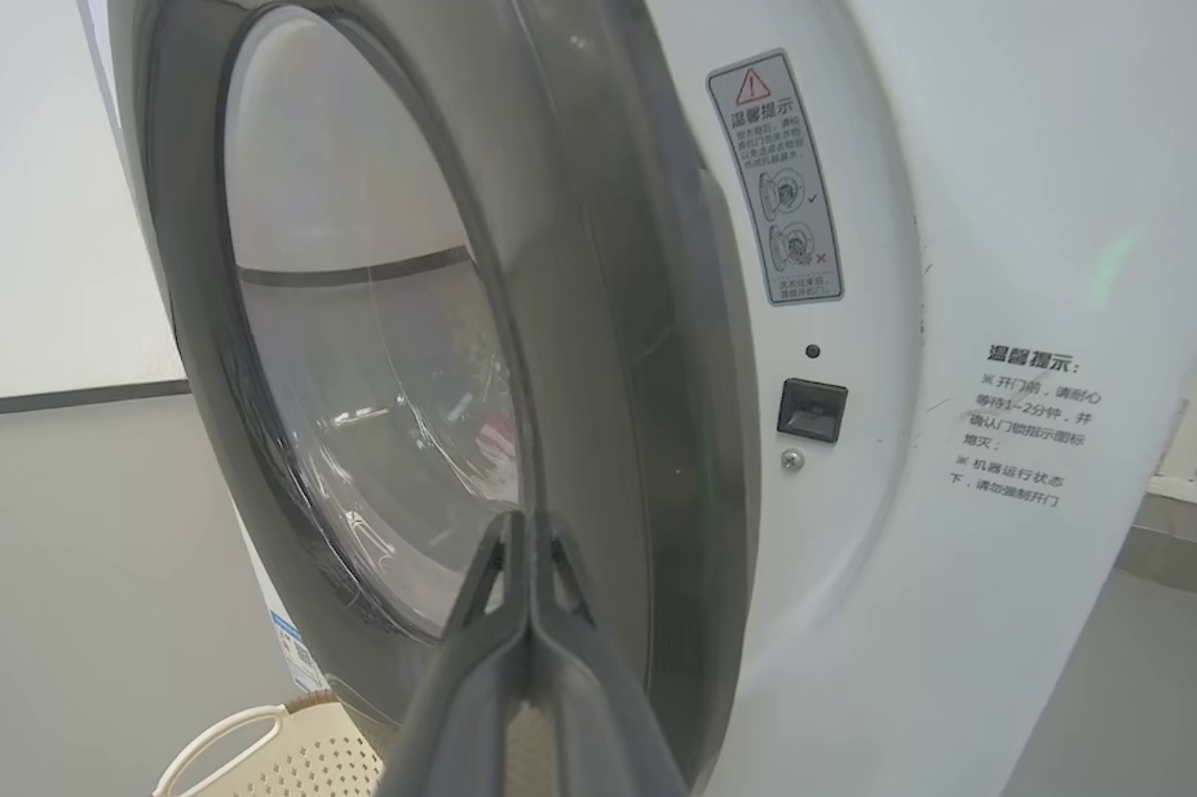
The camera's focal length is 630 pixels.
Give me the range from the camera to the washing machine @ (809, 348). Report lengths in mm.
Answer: 207
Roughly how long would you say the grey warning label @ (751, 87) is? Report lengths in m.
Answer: 0.075
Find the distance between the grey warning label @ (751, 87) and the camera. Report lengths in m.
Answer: 0.187
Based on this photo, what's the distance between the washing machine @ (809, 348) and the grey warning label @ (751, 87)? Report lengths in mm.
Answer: 84
